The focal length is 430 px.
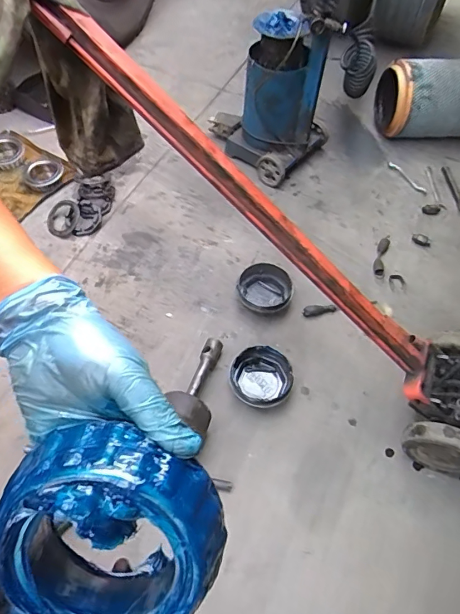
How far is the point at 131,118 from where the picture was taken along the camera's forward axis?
2.804 feet

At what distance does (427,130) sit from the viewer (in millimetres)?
1670

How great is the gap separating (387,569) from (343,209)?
3.624ft

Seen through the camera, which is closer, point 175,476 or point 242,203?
point 175,476

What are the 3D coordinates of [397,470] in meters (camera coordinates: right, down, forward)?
(0.407, 0.397, 1.051)

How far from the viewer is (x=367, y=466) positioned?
1.056m

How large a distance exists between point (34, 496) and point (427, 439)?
901mm

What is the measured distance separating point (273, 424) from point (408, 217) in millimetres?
929

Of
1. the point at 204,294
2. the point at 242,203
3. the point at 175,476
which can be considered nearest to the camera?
the point at 175,476

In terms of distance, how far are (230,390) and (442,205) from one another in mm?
1030

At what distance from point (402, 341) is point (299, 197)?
0.772 m

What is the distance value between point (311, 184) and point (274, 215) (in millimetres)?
872

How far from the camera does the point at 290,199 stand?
155.3cm

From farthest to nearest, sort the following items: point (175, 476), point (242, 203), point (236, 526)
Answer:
point (236, 526) → point (242, 203) → point (175, 476)

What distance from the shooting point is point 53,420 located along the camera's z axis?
0.890 ft

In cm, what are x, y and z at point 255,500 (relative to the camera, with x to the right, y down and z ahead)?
(5.8, 44.5, 100.0)

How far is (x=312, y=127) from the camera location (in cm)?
164.3

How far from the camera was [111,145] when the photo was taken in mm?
878

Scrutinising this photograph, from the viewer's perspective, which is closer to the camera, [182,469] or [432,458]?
[182,469]

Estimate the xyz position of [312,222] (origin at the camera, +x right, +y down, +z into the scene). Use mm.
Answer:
(280, -290, 1479)

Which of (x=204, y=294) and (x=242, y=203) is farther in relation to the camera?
(x=204, y=294)

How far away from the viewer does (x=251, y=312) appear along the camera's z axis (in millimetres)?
1270

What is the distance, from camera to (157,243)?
1.408 meters
